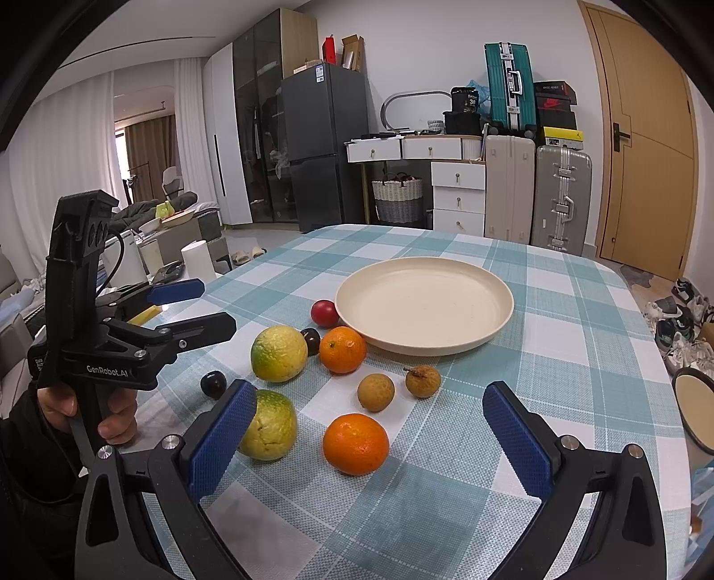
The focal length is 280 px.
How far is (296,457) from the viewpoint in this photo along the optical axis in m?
0.165

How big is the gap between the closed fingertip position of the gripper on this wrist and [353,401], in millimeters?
88

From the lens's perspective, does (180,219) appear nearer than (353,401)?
No

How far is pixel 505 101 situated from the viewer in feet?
3.526

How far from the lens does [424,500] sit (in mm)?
134

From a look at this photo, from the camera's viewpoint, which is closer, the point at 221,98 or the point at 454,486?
the point at 454,486

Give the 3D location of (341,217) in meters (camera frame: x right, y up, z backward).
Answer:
(-0.223, 0.711, -2.038)

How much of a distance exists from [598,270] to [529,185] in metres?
1.176

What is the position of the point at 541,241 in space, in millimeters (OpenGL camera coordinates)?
(1005, 400, -1349)

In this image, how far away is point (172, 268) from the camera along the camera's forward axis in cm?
80.3

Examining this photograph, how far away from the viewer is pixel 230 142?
89.89 inches

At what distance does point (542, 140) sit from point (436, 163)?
70.5cm

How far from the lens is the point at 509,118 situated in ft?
3.686

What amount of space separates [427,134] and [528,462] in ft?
6.115

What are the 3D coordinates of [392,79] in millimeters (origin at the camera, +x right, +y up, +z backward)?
(176, 1837, -1604)

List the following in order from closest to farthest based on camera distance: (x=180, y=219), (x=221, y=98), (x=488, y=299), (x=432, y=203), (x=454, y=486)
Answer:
(x=454, y=486) → (x=488, y=299) → (x=180, y=219) → (x=432, y=203) → (x=221, y=98)

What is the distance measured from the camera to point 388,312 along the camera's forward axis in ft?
1.012

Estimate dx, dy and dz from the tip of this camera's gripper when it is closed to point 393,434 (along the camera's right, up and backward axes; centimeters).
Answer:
(1.5, -5.2, -5.0)

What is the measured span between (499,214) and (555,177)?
435mm

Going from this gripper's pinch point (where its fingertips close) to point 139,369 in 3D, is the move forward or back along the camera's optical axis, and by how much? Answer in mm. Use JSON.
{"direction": "back", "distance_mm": 34}

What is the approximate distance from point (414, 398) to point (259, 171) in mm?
2821

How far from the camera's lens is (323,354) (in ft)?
0.738

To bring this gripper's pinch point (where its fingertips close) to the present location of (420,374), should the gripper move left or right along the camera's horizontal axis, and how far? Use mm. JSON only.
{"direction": "right", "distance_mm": 36}

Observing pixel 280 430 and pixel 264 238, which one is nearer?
pixel 280 430

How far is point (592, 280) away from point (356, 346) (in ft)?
1.321

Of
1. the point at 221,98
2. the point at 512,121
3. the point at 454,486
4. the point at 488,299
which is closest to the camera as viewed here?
the point at 454,486

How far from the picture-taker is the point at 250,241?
2507mm
